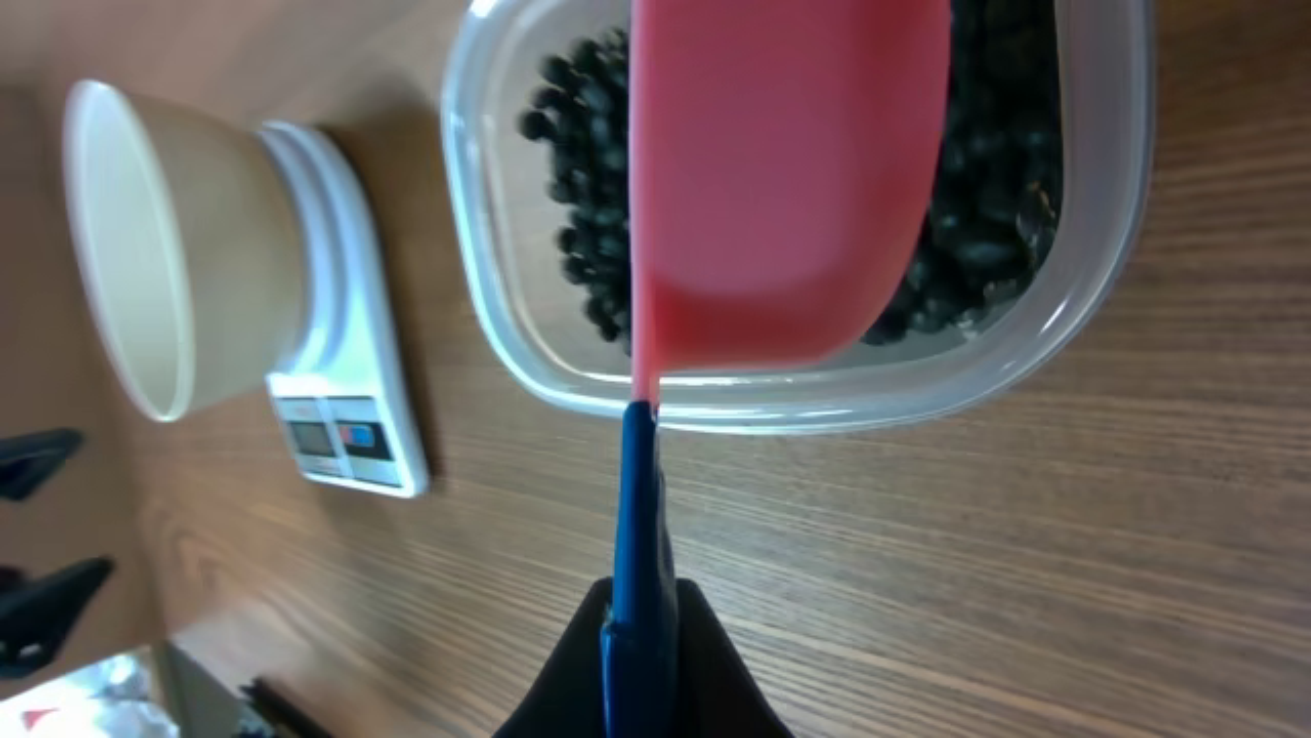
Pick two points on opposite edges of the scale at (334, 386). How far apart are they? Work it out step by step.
True span: about 21.7 cm
Edge pixels: (281, 123), (360, 489)
Apparent span = sqrt((360 - 281)^2 + (489 - 123)^2) = 374 px
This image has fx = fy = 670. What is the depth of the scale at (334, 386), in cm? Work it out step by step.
Distance = focal length * true span / apparent span = 670 * 21.7 / 374 = 38.9 cm
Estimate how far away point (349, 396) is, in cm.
38.2
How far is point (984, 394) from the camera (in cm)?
11.4
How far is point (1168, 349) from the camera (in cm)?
15.4
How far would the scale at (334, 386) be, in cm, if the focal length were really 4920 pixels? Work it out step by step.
Distance = focal length * true span / apparent span = 4920 * 21.7 / 374 = 285.5 cm
